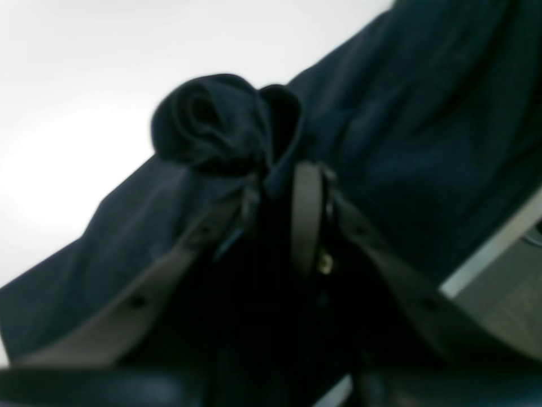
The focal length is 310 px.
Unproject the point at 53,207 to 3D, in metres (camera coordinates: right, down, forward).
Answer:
(-0.139, 0.002, 0.203)

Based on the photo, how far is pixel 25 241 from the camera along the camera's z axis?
7.99 inches

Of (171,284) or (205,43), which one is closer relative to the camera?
(171,284)

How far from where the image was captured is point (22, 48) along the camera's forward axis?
21.5cm

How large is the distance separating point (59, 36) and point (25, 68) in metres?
0.031

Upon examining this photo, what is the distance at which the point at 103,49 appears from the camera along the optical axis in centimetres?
20.8

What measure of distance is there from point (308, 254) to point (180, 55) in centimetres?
16.8

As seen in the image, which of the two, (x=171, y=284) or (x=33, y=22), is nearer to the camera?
(x=171, y=284)

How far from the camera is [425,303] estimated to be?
0.062 m

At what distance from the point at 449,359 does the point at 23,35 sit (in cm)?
29.5

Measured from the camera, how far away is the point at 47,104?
209 millimetres

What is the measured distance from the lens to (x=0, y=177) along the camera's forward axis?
207 millimetres

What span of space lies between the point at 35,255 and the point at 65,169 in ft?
0.190

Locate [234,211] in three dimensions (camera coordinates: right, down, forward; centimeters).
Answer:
(-1.2, 0.2, 9.9)

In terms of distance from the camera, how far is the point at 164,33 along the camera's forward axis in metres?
0.205

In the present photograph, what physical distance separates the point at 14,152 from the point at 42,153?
0.063 feet

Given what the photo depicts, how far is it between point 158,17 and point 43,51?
0.269ft

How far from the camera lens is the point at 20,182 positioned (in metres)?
0.206

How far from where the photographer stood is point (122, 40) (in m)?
0.207

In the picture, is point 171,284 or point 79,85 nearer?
point 171,284

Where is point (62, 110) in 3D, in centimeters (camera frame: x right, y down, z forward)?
(-13.6, -6.1, 20.7)
